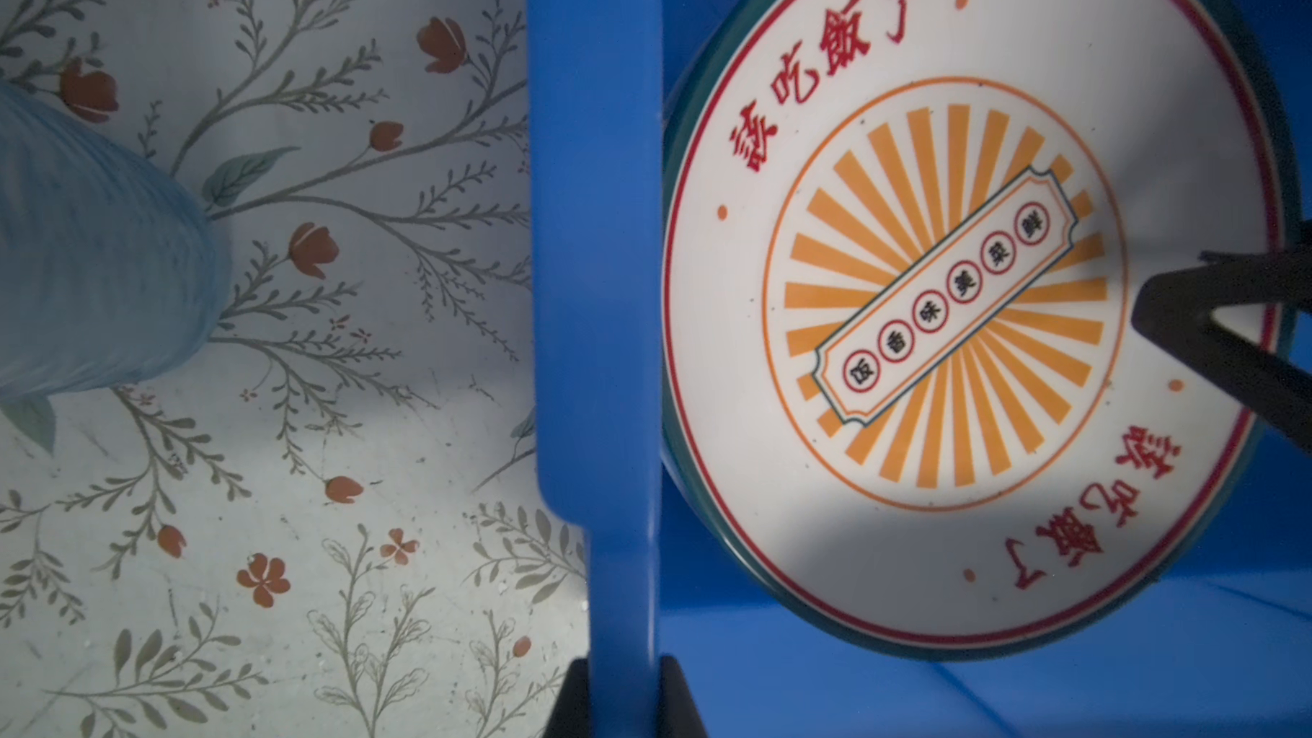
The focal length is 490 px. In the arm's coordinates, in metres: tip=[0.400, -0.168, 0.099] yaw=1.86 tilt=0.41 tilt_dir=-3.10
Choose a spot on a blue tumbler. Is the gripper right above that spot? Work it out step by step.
Blue tumbler: at (55, 260)
Spot straight below the gripper: (616, 689)
Offset right in the image ≈ -0.116 m
Offset up in the image ≈ 0.079 m
Image right, in the arm's axes = (cos(yaw), sin(yaw)) = (cos(1.86), sin(1.86)) = (-0.285, 0.958)
Image up, in the arm's axes = (-sin(yaw), cos(yaw)) = (-0.958, -0.285)
Move = offset right · image right + offset up · image up = -0.116 · (-0.285, 0.958) + 0.079 · (-0.958, -0.285) = (-0.043, -0.134) m
Goal = tip + move = (0.400, -0.168) + (-0.043, -0.134) = (0.357, -0.302) m
Length of the move = √((-0.043)² + (-0.134)²) = 0.141 m
Lined up (within 0.02 m)? 0.141 ≥ 0.02, so no
